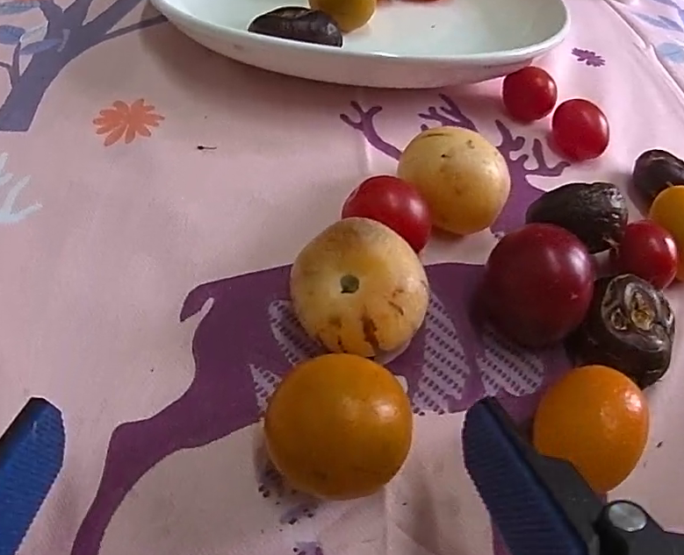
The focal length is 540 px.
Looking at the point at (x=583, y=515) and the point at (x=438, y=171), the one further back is the point at (x=438, y=171).
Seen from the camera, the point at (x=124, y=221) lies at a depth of 19 centimeters.
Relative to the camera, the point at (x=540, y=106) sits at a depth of 25 centimeters.
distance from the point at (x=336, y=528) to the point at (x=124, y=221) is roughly 13 centimeters
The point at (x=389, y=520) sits 14 centimeters from the camera.
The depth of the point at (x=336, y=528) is 13 centimeters.
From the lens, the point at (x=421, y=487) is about 14 centimeters away.
